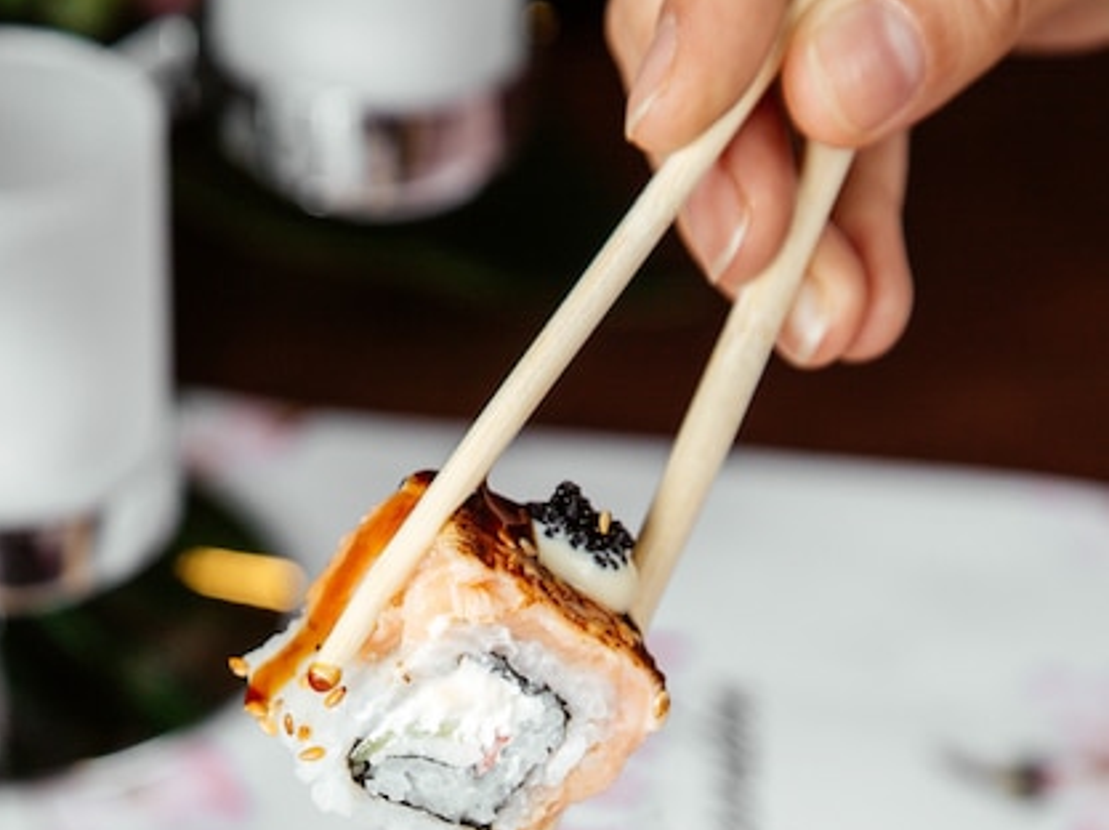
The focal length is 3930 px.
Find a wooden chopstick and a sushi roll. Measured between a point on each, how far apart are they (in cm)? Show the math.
Wooden chopstick: at (732, 381), depth ≈ 41.9 cm
Sushi roll: at (469, 679), depth ≈ 40.7 cm
Offset in the image plane ≈ 4.2 cm
Depth offset = 41.9 - 40.7 = 1.2 cm
Straight-line distance = √(offset in the image plane² + depth offset²) = √(4.2² + 1.2²) = 4.4 cm
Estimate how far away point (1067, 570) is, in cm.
65.1
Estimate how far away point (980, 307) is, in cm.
73.0
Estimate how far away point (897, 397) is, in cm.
69.9
